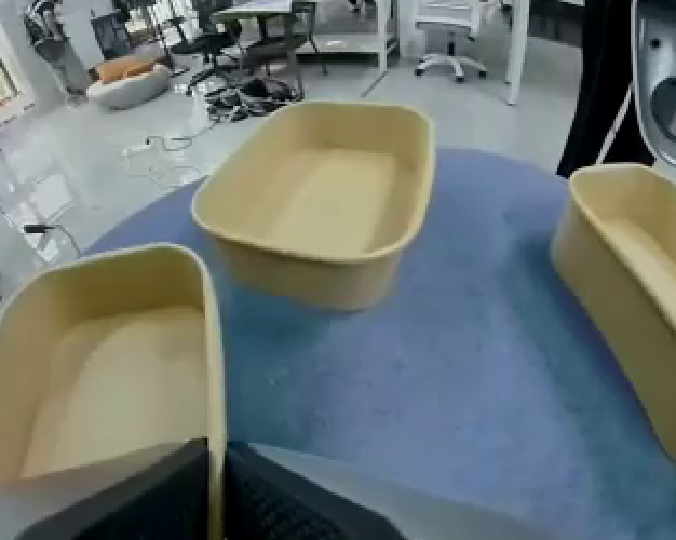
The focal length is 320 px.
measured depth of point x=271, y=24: 2349 mm.
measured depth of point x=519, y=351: 159 mm.
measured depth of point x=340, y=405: 137 mm.
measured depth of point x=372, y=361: 152 mm.
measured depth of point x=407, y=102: 2020 mm.
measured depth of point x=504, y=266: 194 mm.
